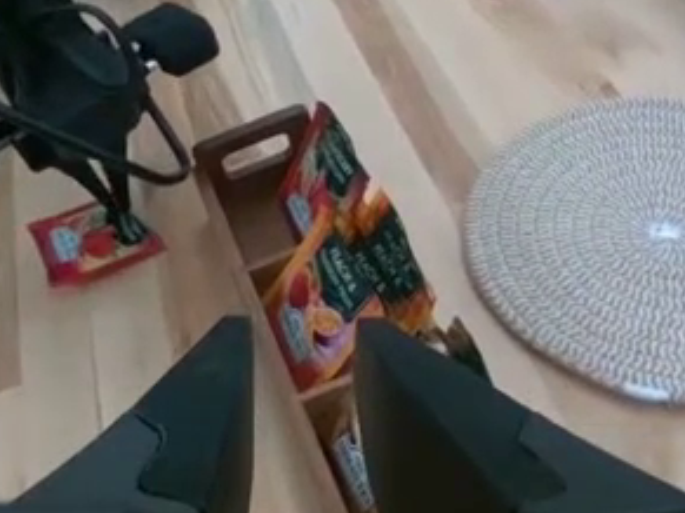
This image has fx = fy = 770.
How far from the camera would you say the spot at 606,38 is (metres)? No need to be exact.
0.53 m
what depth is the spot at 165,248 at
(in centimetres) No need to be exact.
46 cm
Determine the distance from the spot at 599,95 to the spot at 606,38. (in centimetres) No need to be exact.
5 cm
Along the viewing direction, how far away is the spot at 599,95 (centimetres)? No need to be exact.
50 cm
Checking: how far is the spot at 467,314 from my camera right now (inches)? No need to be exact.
16 in
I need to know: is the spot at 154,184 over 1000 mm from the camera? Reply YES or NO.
NO
